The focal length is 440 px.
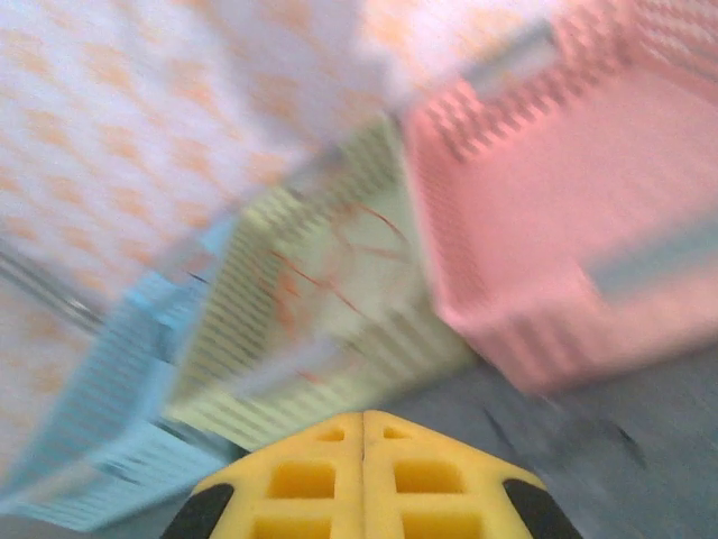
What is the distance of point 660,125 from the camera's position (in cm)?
32.4

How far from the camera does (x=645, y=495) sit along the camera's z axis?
7.22 inches

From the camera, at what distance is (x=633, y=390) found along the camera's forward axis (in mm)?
214

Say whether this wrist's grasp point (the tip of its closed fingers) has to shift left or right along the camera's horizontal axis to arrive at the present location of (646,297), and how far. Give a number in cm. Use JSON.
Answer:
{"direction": "right", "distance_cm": 12.0}

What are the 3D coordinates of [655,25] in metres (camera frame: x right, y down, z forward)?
(0.224, -0.185, 0.334)

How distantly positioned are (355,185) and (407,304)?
0.28 meters

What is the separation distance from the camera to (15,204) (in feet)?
2.11

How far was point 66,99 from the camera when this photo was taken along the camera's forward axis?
508 mm

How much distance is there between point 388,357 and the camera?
27.1 centimetres

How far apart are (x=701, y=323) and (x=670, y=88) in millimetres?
236

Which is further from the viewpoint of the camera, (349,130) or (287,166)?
(287,166)

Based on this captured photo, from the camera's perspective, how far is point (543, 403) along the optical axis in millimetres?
236

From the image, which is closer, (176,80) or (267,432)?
(267,432)

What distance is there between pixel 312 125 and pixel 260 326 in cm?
22.5

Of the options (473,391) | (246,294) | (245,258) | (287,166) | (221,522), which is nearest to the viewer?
(221,522)

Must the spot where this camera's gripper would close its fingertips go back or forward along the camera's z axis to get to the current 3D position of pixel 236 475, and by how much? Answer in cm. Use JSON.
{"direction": "back", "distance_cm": 2.7}

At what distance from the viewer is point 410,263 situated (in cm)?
38.7

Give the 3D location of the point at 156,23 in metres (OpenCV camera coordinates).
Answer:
(-0.207, -0.242, 0.434)

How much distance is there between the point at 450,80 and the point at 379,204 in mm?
147

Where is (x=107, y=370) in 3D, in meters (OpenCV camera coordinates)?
(-0.295, 0.119, 0.500)

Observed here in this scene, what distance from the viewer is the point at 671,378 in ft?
0.68

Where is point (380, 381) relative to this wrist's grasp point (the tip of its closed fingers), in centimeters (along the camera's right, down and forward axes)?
(1.1, 4.0, 19.4)

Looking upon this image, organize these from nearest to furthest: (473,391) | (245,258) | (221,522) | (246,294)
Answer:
1. (221,522)
2. (473,391)
3. (246,294)
4. (245,258)

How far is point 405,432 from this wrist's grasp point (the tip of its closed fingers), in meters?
0.02

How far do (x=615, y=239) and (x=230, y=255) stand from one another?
34.6 centimetres

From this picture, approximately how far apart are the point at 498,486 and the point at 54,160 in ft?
2.26

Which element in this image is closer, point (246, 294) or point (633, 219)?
point (633, 219)
